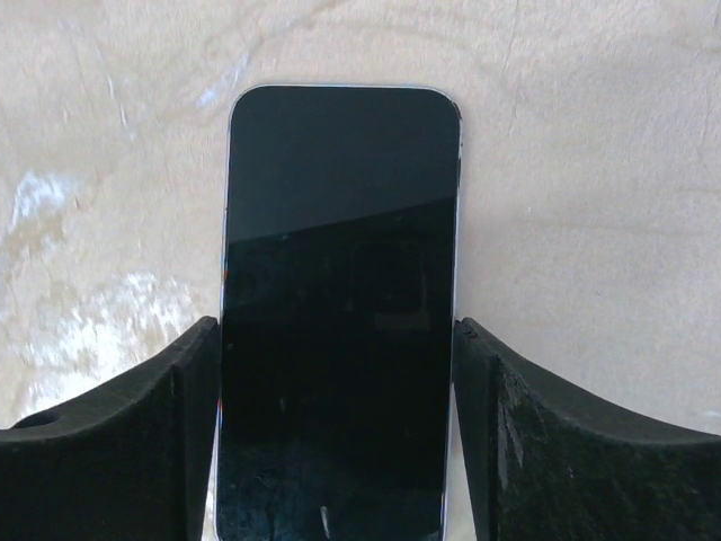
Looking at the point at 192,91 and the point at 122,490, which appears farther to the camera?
the point at 192,91

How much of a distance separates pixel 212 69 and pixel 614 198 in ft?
0.43

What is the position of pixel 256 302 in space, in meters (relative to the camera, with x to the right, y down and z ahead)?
(-0.032, 0.010, 0.151)

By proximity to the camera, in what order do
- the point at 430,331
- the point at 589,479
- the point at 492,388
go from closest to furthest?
the point at 589,479 < the point at 492,388 < the point at 430,331

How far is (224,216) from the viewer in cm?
15.5

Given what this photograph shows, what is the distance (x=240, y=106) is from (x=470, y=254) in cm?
8.5

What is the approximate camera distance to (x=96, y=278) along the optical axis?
0.16m

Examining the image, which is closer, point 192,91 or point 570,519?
point 570,519

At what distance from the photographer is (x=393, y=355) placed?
151 mm

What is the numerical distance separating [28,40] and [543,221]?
17.5 centimetres

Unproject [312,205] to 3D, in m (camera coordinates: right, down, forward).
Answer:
(-0.015, -0.020, 0.151)

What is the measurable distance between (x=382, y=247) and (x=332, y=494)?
79 mm

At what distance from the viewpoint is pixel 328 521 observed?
154 mm

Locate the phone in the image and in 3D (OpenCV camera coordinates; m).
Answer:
[338,259], at (-0.007, -0.003, 0.151)

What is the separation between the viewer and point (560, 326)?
0.15 metres

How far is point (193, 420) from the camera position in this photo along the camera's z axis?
10.5cm

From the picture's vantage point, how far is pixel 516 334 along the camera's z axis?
15.5cm

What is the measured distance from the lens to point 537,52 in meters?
0.15
